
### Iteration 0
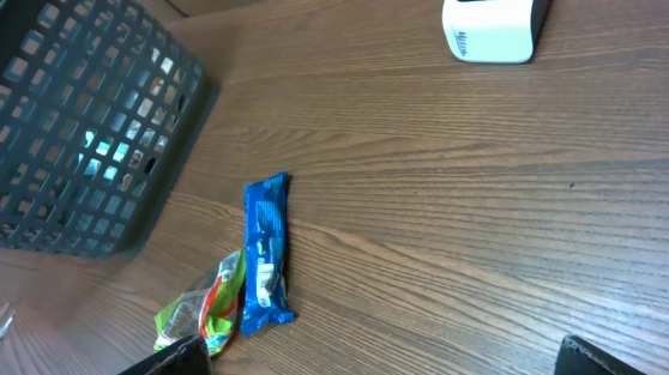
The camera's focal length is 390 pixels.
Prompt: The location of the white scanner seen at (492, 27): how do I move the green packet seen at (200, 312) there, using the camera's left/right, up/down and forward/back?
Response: 29.7 cm to the right, 28.0 cm up and 4.9 cm back

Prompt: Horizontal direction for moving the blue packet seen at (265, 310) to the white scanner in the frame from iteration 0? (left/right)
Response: right


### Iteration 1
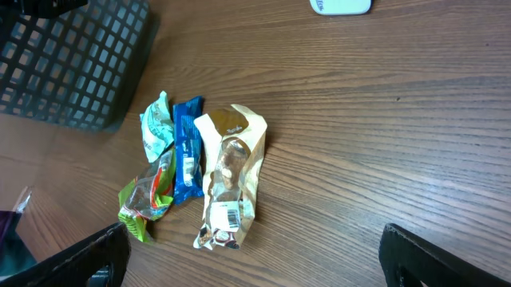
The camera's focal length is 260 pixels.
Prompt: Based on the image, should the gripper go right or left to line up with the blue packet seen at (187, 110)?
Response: left

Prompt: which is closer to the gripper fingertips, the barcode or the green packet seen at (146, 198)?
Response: the barcode

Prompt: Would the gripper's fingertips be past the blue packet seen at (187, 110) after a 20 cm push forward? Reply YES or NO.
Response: NO


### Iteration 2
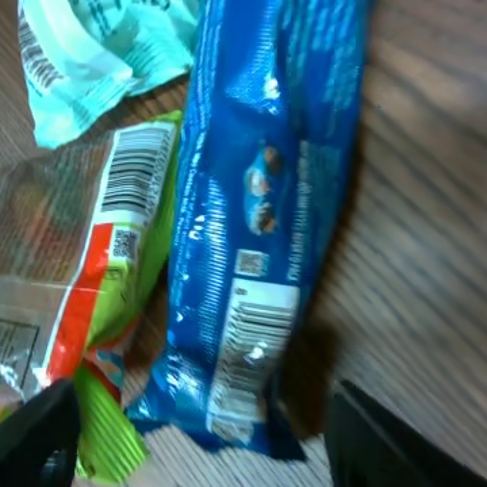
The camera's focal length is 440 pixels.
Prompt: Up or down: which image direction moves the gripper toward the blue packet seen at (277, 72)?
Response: up

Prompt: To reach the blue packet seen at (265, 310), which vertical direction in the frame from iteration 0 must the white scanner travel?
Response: down

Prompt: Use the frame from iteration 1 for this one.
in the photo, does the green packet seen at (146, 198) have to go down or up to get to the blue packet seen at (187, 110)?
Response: up

